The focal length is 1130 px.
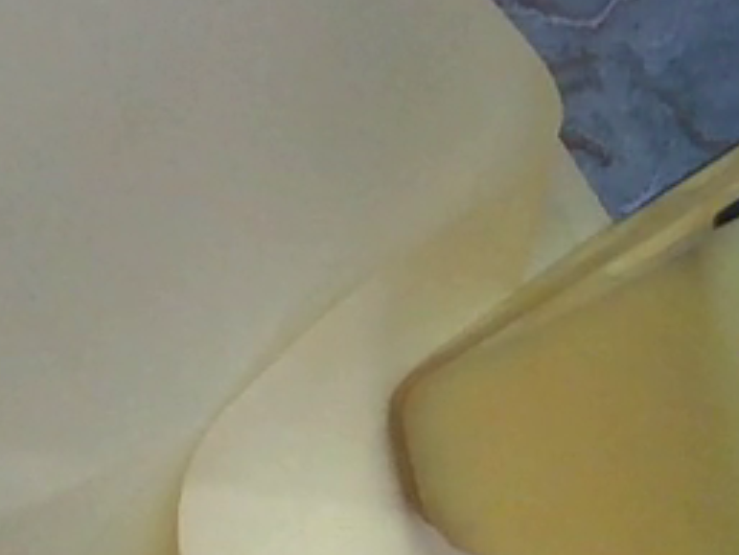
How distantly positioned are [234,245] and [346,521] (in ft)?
0.090

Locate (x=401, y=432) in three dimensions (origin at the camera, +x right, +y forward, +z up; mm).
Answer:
(3, 110, -15)

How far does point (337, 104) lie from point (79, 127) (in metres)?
0.028

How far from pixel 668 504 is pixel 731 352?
0.013 m

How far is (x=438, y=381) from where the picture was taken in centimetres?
10.4

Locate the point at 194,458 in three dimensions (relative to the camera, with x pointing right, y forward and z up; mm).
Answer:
(-15, 96, -16)

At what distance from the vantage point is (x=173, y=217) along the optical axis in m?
0.098

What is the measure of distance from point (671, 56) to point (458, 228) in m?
0.044

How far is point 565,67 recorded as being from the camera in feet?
0.436

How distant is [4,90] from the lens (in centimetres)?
8.9

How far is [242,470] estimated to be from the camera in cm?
9.9

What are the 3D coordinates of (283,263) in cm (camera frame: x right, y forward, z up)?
(-0.8, 10.5, 0.1)

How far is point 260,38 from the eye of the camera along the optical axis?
10.6 centimetres

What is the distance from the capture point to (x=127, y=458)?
3.62 inches

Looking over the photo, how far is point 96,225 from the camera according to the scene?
9.3cm

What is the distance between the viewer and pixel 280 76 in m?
0.107

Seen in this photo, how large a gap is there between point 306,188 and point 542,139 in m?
0.032

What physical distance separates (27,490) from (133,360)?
0.047 feet
